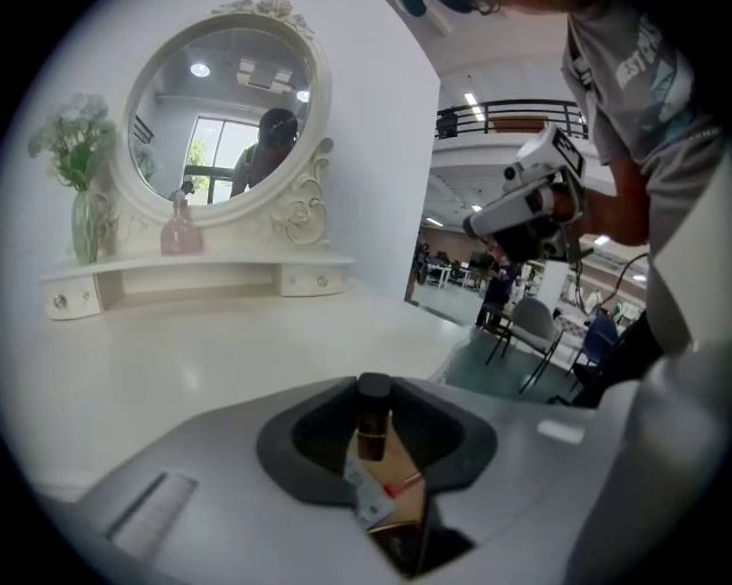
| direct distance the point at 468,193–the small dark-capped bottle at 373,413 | 488 centimetres |
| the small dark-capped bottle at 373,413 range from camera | 9 centimetres |
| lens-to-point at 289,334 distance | 25 centimetres |
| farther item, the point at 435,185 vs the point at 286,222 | the point at 435,185 |
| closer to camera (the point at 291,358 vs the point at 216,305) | the point at 291,358 |
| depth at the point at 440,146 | 235 centimetres |
